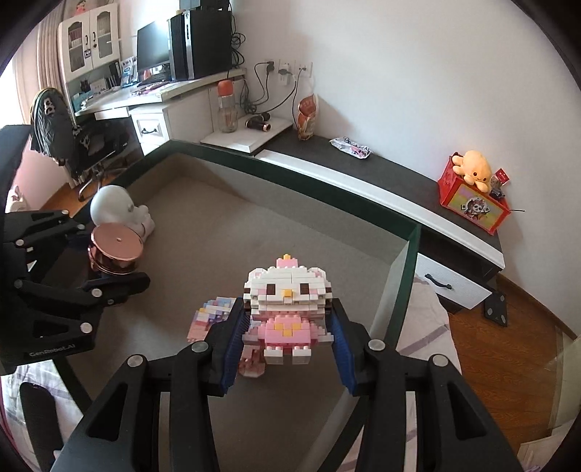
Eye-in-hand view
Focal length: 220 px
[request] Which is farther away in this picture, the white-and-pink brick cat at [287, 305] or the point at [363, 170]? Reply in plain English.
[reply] Depth comparison of the white-and-pink brick cat at [287, 305] and the point at [363, 170]: the farther is the point at [363, 170].
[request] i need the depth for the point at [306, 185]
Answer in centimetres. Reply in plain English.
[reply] From where the picture was taken, the point at [306, 185] is about 18.0cm away.
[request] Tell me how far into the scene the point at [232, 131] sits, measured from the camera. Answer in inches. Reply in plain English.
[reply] Along the camera's viewing axis, the point at [232, 131] is 37.1in out.
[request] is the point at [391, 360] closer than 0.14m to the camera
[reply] yes
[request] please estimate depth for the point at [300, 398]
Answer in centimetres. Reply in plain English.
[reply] The point at [300, 398] lies at roughly 12.3cm from the camera.
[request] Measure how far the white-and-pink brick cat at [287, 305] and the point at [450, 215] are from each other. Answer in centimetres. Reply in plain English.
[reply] The 3D distance between the white-and-pink brick cat at [287, 305] and the point at [450, 215] comes to 93.3cm.
